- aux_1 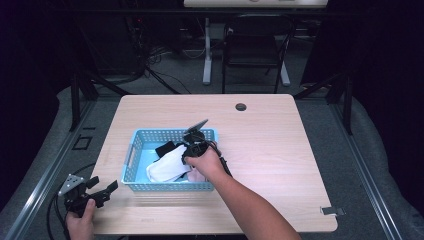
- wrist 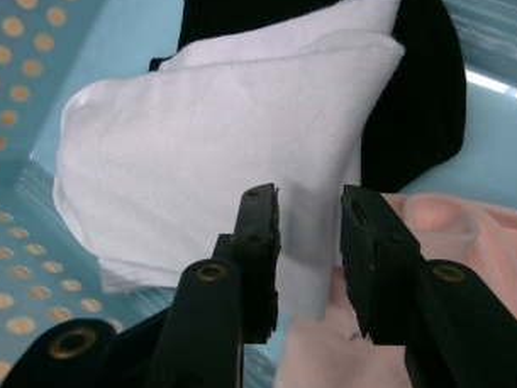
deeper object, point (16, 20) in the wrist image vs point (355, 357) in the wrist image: point (16, 20) in the wrist image
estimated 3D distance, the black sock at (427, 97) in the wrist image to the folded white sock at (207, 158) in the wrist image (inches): 2.9
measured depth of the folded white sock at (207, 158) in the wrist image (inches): 4.5
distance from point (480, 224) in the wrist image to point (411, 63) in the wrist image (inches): 2.2
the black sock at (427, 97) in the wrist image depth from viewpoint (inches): 4.6
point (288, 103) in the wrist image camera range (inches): 4.5
